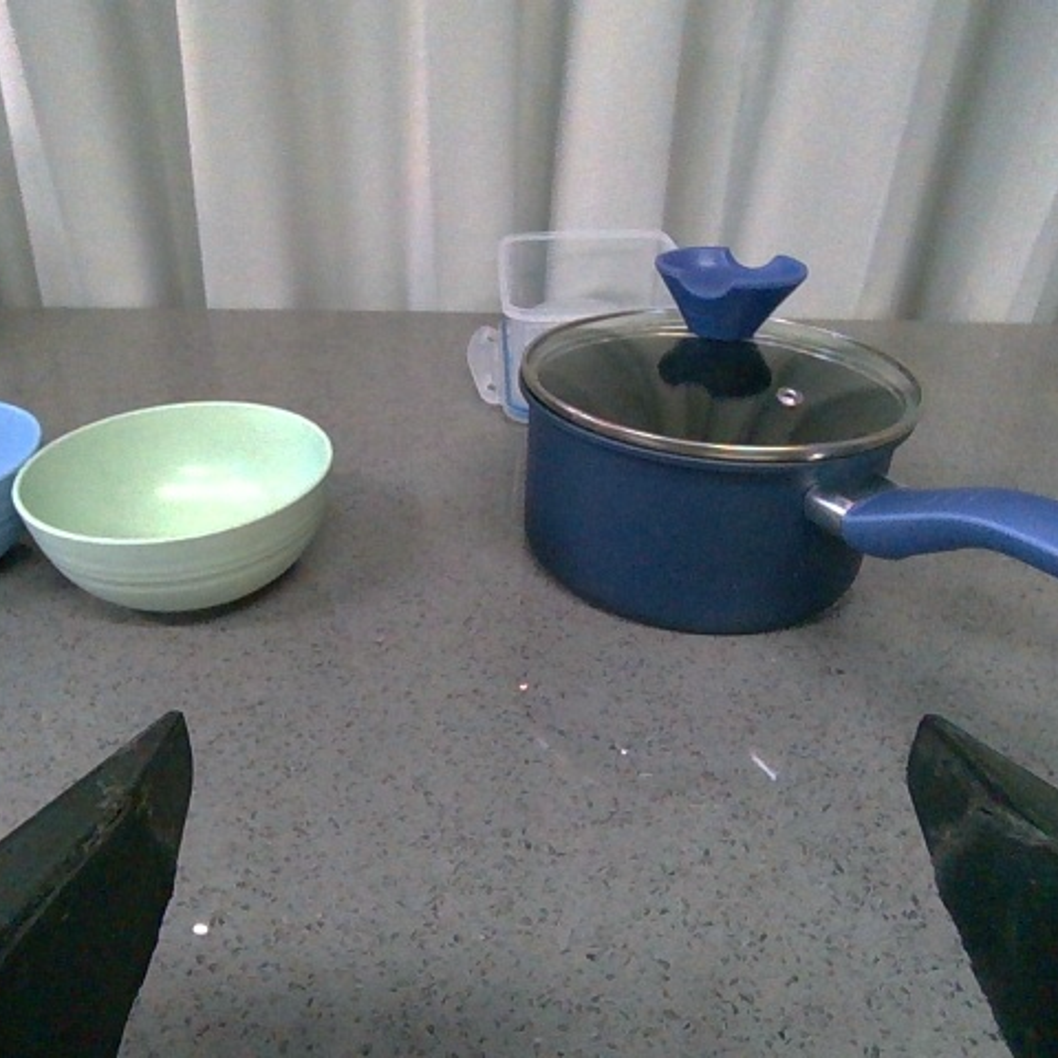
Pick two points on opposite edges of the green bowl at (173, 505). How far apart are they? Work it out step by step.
Real size ≈ 12.1 cm
Edge pixels: (16, 505), (322, 505)
Size in pixels = 322 - 16 = 306 px
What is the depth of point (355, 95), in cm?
69.8
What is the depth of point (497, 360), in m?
0.625
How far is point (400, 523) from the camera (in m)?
0.444
